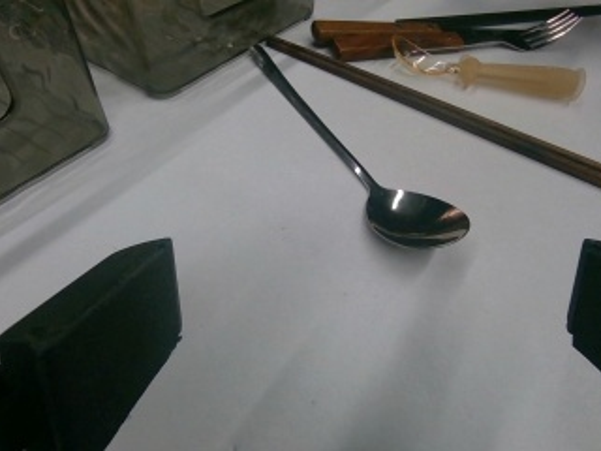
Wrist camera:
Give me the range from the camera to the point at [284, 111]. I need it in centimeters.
22.8 centimeters
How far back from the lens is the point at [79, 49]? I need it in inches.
6.8 inches
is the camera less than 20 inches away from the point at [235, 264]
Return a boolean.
true
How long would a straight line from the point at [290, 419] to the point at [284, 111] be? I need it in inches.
6.3 inches
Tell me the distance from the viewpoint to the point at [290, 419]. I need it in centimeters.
13.0 centimeters
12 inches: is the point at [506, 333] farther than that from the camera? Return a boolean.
false
